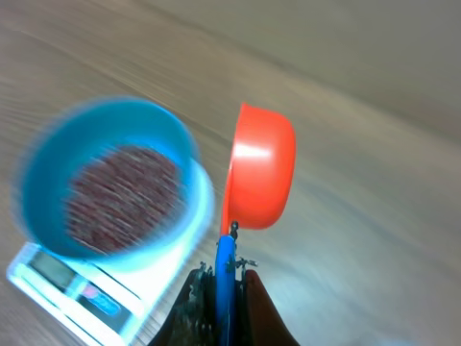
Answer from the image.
State the distance between the gripper fingertips and the bright blue bowl @ 113,121. Measure in mm.

Around 293mm

State the distance between the gripper fingertips and the small white scale @ 100,298. Measure in mm.

Around 279mm

